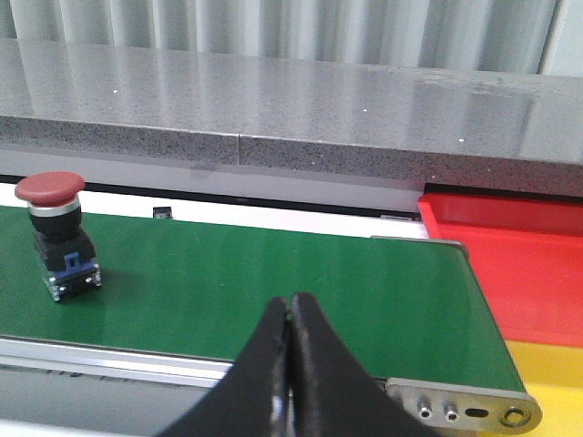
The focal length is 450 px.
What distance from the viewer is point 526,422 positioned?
0.239 m

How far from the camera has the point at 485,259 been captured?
0.475 m

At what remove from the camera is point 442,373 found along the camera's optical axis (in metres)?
0.248

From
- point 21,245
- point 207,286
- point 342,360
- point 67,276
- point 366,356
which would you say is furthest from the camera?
point 21,245

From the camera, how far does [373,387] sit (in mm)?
73

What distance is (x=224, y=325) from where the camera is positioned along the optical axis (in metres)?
0.274

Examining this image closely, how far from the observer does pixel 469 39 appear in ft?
3.065

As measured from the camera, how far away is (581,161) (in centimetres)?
48.5

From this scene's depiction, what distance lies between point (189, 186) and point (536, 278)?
0.408 meters

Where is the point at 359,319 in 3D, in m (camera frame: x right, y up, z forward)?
(0.045, -0.070, 0.285)

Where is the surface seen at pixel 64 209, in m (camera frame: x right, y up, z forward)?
(-0.131, -0.001, 0.264)

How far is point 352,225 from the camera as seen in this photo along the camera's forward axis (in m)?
0.537

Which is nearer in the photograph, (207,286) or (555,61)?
(207,286)

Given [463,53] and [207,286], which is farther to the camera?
[463,53]

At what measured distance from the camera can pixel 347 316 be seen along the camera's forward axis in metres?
0.286

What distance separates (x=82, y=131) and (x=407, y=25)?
0.696 meters

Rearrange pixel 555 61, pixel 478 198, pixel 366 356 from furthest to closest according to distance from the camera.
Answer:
pixel 555 61, pixel 478 198, pixel 366 356

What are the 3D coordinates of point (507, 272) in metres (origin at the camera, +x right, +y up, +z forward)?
(0.220, -0.065, 0.454)

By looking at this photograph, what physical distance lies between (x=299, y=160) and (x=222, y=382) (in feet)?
1.500

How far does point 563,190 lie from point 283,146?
310 millimetres

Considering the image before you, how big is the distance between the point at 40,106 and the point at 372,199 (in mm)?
446

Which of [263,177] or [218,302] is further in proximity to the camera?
[263,177]

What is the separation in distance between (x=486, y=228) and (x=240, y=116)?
33.5 centimetres
